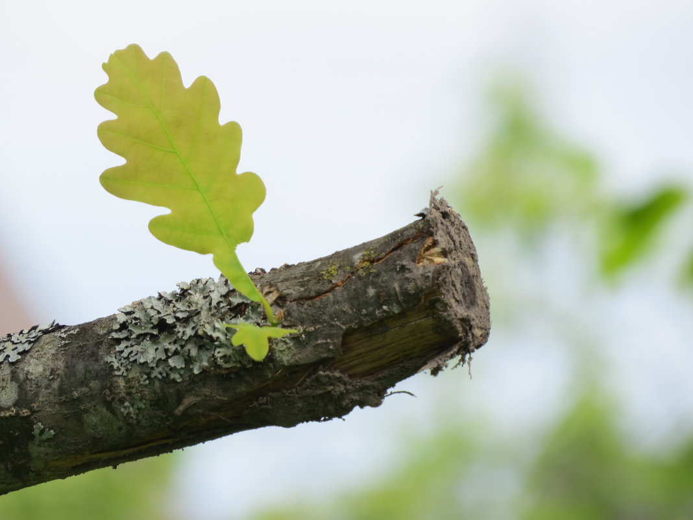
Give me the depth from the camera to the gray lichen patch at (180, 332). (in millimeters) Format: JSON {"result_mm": 217}
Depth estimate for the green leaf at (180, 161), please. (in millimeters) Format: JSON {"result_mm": 218}
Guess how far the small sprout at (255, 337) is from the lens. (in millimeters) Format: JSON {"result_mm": 201}
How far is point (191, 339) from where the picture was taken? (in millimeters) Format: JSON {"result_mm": 216}
